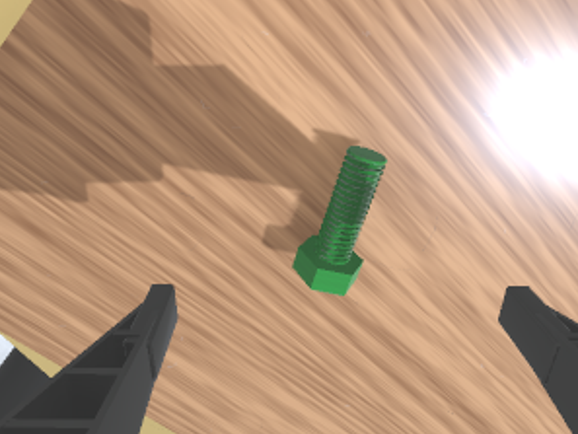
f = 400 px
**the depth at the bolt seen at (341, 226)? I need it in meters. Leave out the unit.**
0.157

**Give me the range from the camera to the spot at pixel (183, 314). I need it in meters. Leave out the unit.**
0.202

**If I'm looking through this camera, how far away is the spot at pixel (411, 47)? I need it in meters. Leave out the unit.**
0.143

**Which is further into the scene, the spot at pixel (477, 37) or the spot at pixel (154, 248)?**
spot at pixel (154, 248)

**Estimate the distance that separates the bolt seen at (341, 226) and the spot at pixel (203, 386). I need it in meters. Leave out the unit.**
0.133

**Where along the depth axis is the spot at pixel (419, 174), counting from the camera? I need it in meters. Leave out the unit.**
0.168

